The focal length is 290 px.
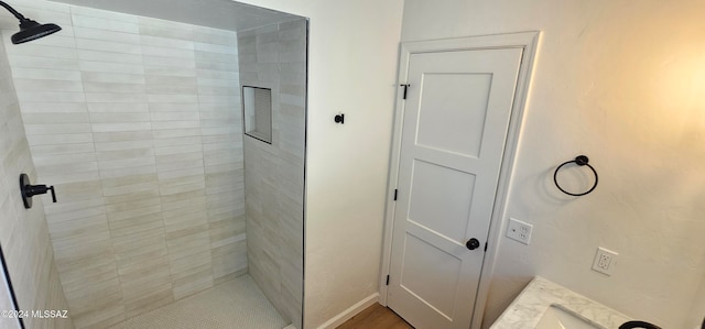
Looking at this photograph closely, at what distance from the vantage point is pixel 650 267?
120cm

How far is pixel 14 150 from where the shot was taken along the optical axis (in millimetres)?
1215

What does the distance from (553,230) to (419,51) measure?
48.5 inches

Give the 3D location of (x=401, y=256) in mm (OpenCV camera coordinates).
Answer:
(370, 698, 2193)

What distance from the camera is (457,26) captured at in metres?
1.61

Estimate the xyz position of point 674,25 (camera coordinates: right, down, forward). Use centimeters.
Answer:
(117, -50, 106)

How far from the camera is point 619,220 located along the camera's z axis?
124 cm

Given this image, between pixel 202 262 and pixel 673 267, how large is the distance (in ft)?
9.20

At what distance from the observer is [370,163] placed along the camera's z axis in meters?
2.02

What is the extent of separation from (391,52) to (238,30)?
1.09 meters

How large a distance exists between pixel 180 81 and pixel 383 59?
4.48ft

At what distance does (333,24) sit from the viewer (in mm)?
1569

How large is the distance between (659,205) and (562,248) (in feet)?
1.34

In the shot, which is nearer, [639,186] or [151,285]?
[639,186]

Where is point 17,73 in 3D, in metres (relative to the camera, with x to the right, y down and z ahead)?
(-1.68, -0.46, 1.46)

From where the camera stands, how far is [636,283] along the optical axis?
1.24m

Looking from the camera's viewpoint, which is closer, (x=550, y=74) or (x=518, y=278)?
(x=550, y=74)

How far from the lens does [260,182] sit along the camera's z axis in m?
2.18

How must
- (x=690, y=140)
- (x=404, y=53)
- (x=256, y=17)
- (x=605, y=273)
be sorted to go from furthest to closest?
(x=404, y=53) → (x=256, y=17) → (x=605, y=273) → (x=690, y=140)

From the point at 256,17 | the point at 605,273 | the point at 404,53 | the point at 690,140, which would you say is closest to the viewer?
the point at 690,140

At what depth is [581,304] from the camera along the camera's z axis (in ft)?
4.39

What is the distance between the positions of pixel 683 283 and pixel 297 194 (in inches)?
70.0

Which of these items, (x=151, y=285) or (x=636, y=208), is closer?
(x=636, y=208)
